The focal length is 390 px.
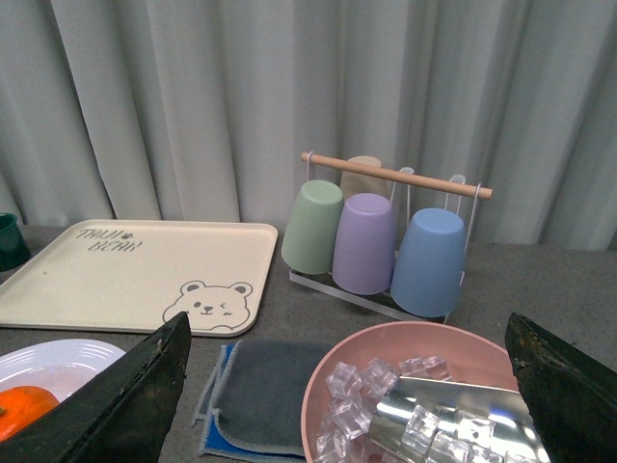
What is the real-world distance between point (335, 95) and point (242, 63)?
0.471ft

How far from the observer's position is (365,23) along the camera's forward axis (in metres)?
0.529

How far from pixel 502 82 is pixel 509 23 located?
0.087 metres

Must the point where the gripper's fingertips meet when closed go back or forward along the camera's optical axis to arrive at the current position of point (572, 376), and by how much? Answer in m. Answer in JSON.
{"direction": "back", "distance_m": 0.025}

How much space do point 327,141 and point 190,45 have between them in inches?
9.35

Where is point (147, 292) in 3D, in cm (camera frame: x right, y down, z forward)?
(-23.4, 8.2, 55.5)

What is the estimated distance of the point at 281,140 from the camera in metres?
0.604

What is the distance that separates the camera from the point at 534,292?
21.81 inches

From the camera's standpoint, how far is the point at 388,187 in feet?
1.776

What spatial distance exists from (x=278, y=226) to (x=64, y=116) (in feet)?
1.260

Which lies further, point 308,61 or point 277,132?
point 277,132

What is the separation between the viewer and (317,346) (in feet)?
1.449

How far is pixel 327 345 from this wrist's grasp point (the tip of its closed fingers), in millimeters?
361

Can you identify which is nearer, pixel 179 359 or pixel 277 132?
pixel 179 359

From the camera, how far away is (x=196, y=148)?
60.8 cm

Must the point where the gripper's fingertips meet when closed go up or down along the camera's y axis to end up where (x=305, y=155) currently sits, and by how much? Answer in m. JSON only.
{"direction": "up", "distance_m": 0.138}

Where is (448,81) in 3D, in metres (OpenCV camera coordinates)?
(0.211, -0.234, 0.577)

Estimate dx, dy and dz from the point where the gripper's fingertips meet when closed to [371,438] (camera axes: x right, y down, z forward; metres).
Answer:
(0.039, 0.129, 0.186)

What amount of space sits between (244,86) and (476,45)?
33.5cm

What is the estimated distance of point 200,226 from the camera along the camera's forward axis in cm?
70.6

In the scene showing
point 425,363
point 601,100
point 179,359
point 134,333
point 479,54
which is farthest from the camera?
point 601,100

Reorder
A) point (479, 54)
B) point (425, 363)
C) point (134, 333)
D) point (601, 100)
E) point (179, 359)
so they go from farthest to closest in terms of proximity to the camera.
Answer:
point (601, 100) > point (479, 54) > point (134, 333) > point (425, 363) > point (179, 359)

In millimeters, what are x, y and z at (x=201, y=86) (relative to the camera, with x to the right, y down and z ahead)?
(-157, -218, 555)

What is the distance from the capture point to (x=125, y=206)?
689mm

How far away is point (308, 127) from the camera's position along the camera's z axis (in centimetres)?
58.6

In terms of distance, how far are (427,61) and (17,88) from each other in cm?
61.7

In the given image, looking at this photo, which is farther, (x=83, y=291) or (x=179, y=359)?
(x=83, y=291)
